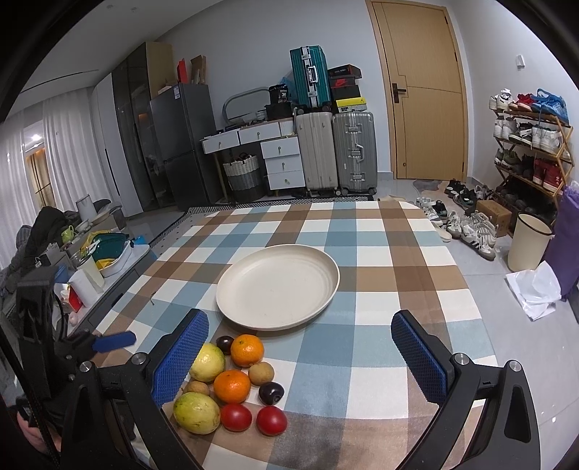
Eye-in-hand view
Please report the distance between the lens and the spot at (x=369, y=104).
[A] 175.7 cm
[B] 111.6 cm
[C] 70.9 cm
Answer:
A
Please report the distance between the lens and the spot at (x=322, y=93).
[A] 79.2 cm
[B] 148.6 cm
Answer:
B
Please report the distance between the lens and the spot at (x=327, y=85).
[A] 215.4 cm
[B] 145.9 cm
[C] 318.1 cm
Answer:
B
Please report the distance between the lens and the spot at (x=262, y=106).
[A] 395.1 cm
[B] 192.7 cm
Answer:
B
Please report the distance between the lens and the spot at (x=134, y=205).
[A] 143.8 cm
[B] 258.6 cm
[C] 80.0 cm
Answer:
B
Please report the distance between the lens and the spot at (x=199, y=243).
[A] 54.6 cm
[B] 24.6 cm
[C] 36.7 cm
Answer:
A
